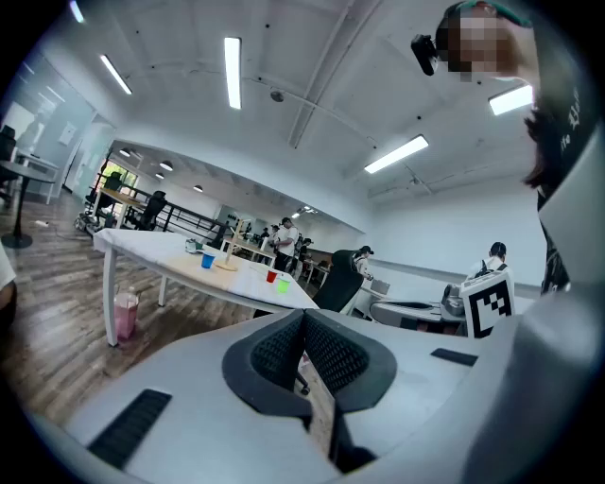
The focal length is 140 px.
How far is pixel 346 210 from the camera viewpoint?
156.00 inches

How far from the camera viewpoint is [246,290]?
66.3 centimetres

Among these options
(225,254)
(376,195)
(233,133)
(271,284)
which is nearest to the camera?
(271,284)

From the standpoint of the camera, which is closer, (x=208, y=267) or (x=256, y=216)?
(x=208, y=267)

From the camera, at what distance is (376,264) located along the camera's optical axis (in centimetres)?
367.9

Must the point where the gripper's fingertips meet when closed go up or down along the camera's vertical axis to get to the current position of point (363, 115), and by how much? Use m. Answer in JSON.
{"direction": "up", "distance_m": 2.255}

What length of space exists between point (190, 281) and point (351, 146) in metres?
3.692

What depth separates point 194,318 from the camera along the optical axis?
3.987 feet

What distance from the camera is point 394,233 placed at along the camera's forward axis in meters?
3.383

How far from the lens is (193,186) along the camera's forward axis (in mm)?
4485

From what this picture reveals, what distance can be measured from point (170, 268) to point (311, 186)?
141.83 inches

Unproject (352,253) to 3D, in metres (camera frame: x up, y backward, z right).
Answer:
(-0.107, -1.121, 0.406)

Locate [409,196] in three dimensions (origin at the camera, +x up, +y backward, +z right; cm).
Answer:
(118.9, -321.0, 287.4)

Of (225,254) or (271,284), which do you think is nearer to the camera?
(271,284)

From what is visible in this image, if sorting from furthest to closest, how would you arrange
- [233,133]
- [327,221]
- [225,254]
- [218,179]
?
1. [327,221]
2. [218,179]
3. [233,133]
4. [225,254]

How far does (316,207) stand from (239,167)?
7.165ft

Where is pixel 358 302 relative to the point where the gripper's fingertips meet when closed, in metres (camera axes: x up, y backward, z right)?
(-1.721, -3.619, 1.603)

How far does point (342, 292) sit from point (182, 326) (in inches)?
59.37

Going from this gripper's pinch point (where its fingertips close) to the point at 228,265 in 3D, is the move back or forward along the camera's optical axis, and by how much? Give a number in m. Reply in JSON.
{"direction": "forward", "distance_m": 0.798}

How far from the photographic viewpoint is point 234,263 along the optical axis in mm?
1064

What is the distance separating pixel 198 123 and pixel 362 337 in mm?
4902

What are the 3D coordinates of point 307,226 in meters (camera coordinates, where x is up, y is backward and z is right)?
(0.619, -6.183, 0.249)

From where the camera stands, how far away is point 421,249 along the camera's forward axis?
2.601 metres

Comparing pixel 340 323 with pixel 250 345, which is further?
pixel 340 323

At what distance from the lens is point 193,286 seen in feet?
1.886

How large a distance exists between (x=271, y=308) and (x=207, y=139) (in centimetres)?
424.1

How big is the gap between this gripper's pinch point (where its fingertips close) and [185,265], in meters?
0.801
